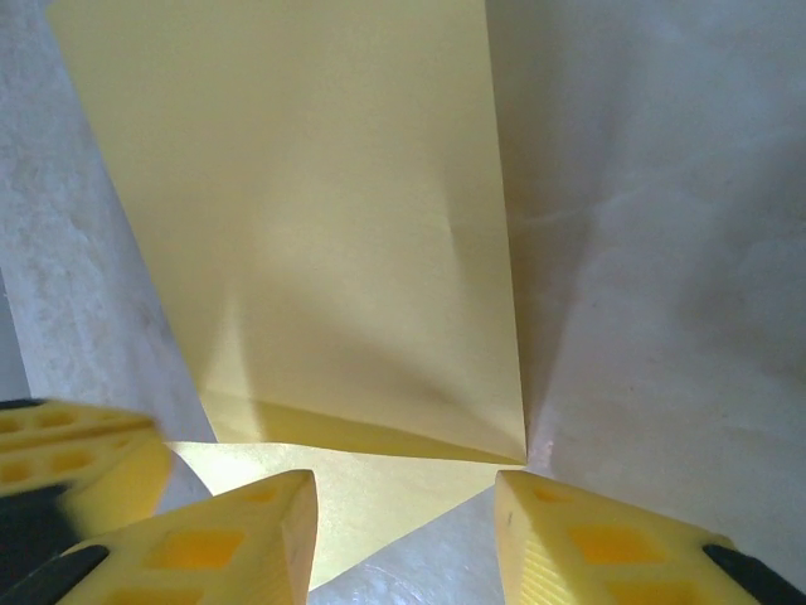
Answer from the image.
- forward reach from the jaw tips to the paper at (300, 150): 66 mm
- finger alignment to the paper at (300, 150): Left: 27 mm and up: 53 mm
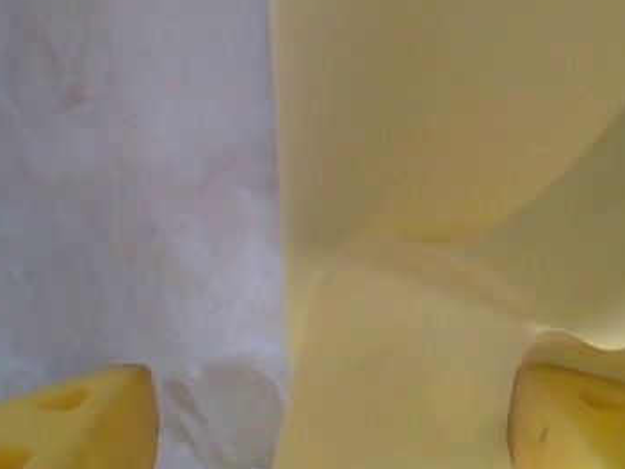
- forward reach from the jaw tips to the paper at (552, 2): 8 mm
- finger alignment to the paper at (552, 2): Right: 24 mm and up: 52 mm
